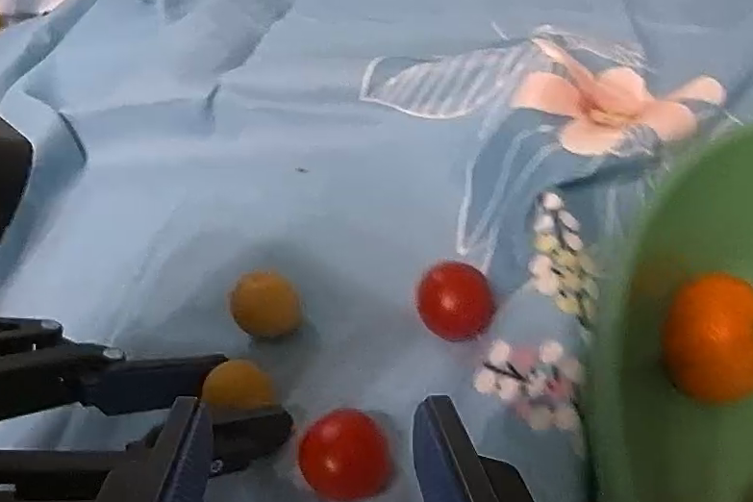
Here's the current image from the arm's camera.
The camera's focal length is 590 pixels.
1. If the photo were rotated 180 degrees, would the small red round fruit seen at (452,290) be to the right or left of the orange seen at (719,338)?
Right
2. In Hebrew reading order, which of the orange seen at (719,338) or the red tomato seen at (345,456) would be read last?
The red tomato
